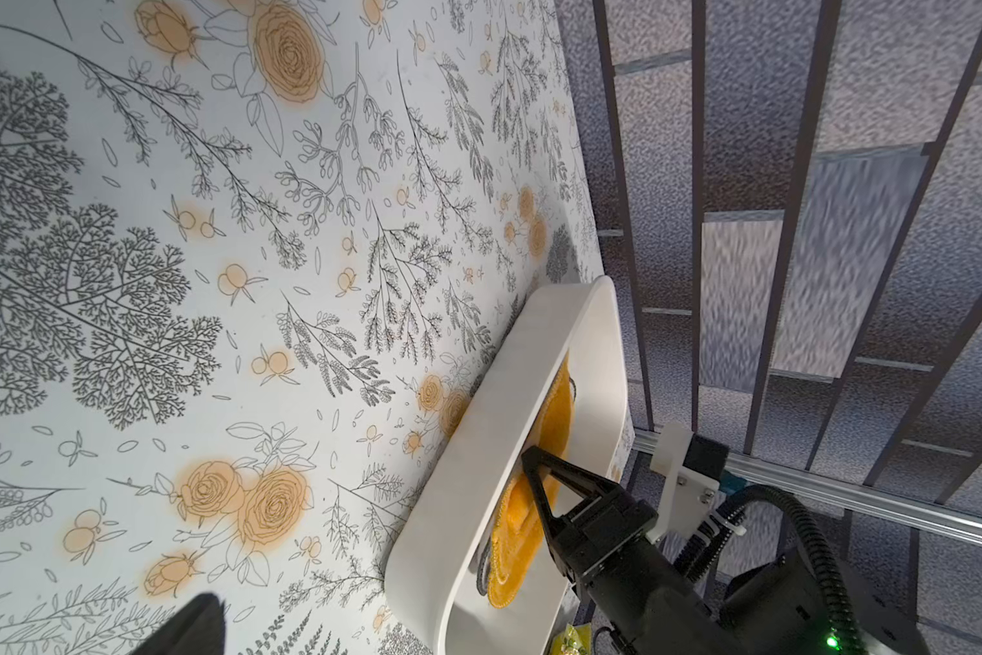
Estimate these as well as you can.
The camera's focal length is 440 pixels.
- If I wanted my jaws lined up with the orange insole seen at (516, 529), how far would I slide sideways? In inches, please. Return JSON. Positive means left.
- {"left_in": -3.3}
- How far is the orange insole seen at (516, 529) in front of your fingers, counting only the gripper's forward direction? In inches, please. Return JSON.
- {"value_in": 9.7}
